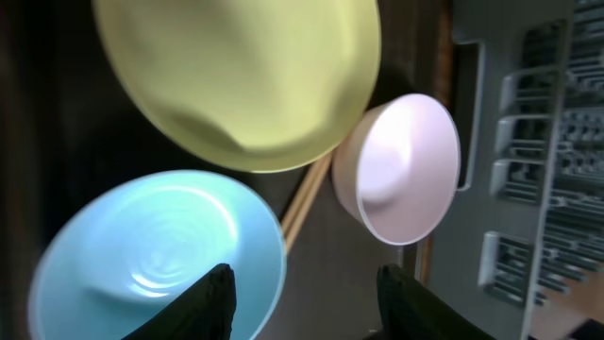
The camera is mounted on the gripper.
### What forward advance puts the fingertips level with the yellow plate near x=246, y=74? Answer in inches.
Around 5.6 in

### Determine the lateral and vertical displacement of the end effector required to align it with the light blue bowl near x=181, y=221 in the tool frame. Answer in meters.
0.078 m left / 0.043 m down

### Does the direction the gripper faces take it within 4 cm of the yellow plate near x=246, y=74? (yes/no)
No

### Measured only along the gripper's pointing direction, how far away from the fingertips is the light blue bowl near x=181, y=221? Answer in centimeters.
Around 9.0 cm

